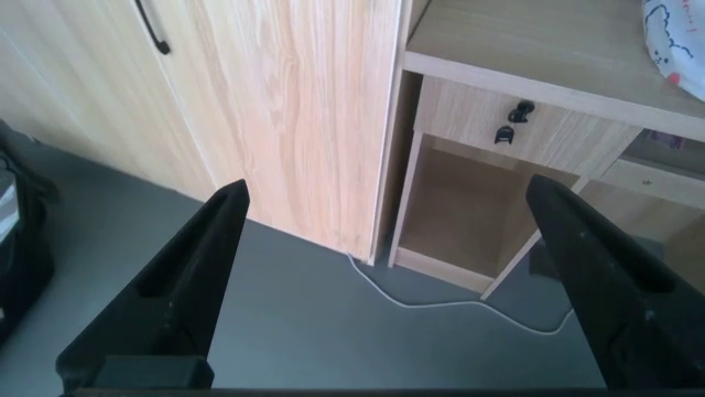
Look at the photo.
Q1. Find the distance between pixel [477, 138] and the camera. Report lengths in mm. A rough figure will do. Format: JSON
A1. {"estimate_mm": 554}

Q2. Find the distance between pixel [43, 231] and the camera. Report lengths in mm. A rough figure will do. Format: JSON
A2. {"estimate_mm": 1067}

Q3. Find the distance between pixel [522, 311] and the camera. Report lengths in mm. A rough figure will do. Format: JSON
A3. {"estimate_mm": 983}

